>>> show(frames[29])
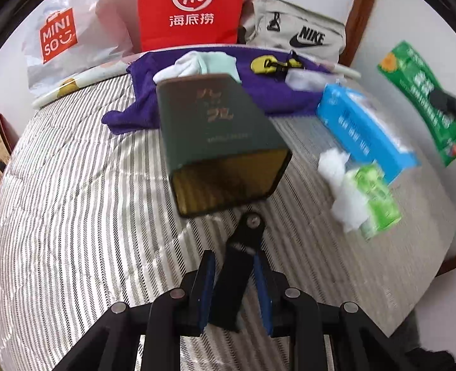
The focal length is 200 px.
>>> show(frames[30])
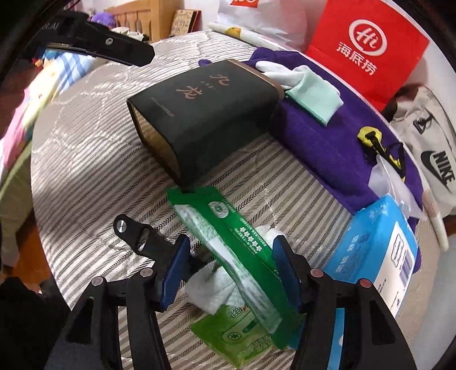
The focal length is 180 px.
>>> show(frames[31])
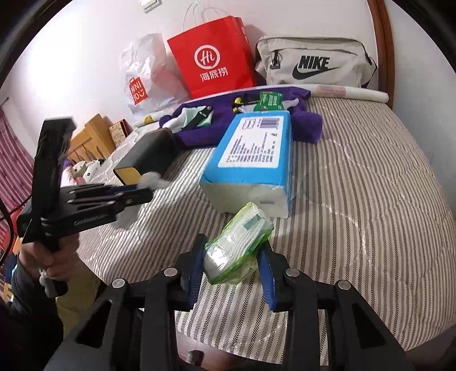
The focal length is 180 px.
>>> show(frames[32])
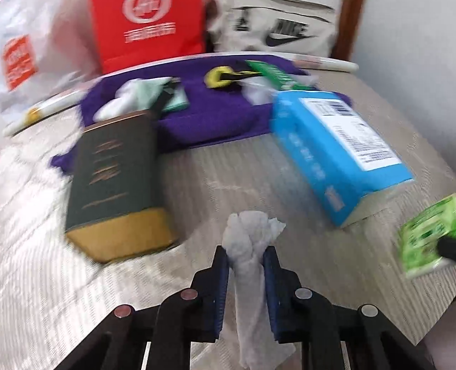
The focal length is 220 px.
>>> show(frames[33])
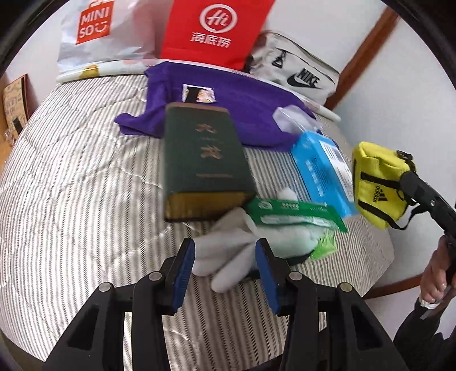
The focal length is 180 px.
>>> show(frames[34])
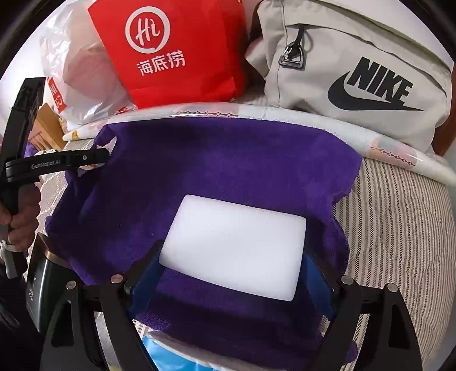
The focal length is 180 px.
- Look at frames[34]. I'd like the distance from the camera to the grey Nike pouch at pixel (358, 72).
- approximately 13.0 cm
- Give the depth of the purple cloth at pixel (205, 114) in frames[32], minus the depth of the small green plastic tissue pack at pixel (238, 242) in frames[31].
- 13.3 cm
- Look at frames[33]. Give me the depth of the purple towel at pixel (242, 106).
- approximately 32.2 cm
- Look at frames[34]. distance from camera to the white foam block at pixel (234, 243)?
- approximately 9.6 cm
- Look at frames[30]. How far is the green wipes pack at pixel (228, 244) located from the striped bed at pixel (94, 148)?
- approximately 18.9 cm
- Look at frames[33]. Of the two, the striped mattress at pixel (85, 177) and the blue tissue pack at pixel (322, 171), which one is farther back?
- the blue tissue pack
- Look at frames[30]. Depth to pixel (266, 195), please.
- approximately 16.3 cm
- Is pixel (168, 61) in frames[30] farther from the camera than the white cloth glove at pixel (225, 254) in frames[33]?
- yes
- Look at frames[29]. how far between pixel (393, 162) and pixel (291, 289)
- approximately 18.8 cm
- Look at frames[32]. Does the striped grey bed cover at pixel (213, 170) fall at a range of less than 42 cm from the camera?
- yes
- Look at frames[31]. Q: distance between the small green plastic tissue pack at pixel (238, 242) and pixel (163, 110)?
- approximately 60.9 cm
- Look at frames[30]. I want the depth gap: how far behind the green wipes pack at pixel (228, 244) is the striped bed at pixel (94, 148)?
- approximately 4.6 cm
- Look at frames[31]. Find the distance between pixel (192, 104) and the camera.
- approximately 47.8 cm
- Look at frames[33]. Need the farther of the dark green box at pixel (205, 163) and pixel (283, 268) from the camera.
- the dark green box at pixel (205, 163)
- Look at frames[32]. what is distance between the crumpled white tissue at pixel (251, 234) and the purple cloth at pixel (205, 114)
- approximately 16.5 cm
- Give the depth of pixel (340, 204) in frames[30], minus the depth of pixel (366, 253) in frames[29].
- 2.5 cm
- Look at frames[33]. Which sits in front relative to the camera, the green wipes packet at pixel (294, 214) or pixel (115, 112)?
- the green wipes packet at pixel (294, 214)
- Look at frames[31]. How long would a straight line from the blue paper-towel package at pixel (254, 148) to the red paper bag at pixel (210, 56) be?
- approximately 44.5 cm
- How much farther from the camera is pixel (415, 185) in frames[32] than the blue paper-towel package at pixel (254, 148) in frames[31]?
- 4.2 cm
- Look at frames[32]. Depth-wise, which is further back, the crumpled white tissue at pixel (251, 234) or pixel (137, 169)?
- pixel (137, 169)
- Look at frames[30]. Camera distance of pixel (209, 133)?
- approximately 11.0 cm
